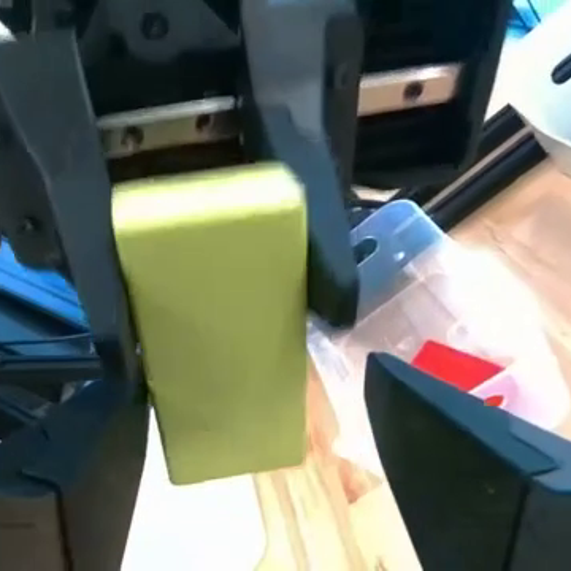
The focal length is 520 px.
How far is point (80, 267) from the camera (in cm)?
9.3
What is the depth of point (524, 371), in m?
0.280
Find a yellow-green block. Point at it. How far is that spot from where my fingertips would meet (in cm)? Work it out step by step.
Where the fingertips would meet: pixel (264, 375), depth ≈ 10.9 cm
Yellow-green block: pixel (210, 227), depth ≈ 8.8 cm
Forward = object depth - fingertip depth = 8.8 - 10.9 = -2.1 cm
Right of the fingertips ≈ -1.1 cm
Down from the fingertips ≈ -2.9 cm
Straight-line distance = sqrt(forward^2 + right^2 + down^2) = sqrt((-2.1)^2 + (-1.1)^2 + (-2.9)^2) = 3.7 cm
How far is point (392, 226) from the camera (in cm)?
43.8
